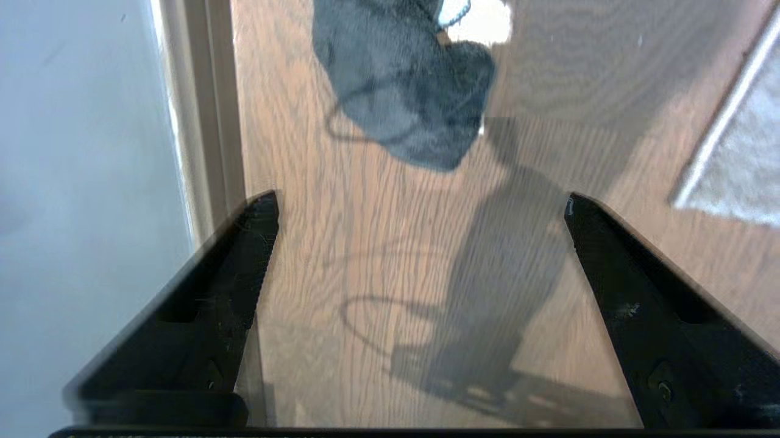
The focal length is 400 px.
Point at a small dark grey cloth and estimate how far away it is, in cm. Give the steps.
Position in the image: (410, 83)
Endpoints: (332, 85), (490, 85)
Span in pixels = 490 - 332 = 158 px
Actual span ≈ 12.4 cm
Distance from the camera = focal length × actual span / span in pixels = 400 × 12.4 / 158 = 31.4 cm
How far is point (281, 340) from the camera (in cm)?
54.7
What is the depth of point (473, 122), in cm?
33.1
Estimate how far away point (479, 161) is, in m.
0.356
